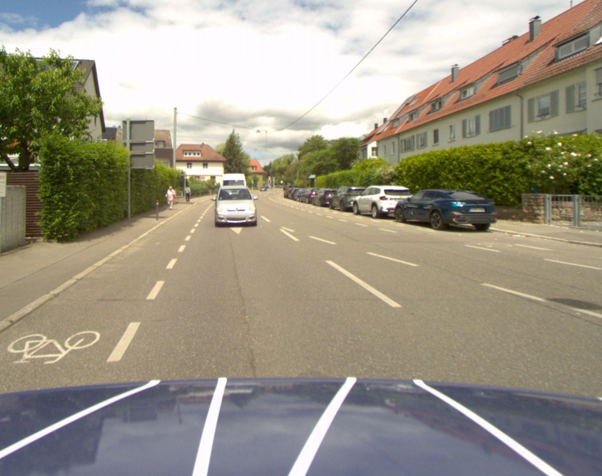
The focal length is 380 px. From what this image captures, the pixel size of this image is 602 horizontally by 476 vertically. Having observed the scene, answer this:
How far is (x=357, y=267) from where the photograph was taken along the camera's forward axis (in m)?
8.37

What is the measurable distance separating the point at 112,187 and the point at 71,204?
3357mm

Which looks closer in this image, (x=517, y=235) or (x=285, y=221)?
(x=517, y=235)

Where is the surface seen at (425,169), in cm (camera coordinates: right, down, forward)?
(651, -388, 2262)

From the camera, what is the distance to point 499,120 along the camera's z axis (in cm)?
2992

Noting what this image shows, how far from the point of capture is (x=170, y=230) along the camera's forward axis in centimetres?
1417

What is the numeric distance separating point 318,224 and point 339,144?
35.6m

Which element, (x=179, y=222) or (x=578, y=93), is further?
(x=578, y=93)

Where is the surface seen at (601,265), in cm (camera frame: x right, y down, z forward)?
(617, 47, 981)

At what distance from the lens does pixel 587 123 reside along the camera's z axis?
23.3 metres

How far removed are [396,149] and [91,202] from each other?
41.7 m

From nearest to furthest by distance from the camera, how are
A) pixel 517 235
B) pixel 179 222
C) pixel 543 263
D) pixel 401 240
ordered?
pixel 543 263
pixel 401 240
pixel 517 235
pixel 179 222

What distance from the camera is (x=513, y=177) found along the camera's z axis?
1695 cm

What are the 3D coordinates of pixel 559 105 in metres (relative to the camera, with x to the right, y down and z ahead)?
(14.47, -7.86, 24.82)

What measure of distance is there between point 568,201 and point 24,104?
1951cm

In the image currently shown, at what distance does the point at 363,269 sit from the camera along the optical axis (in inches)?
325

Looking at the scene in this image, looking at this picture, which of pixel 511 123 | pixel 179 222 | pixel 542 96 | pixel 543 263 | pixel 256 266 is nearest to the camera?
pixel 256 266

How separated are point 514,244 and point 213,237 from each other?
29.7 ft

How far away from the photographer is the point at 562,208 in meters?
16.1

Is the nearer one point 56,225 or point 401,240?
point 56,225

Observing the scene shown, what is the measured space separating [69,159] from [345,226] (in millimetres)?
11048

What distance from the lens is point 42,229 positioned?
9.15 m

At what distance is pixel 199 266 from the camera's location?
26.3ft
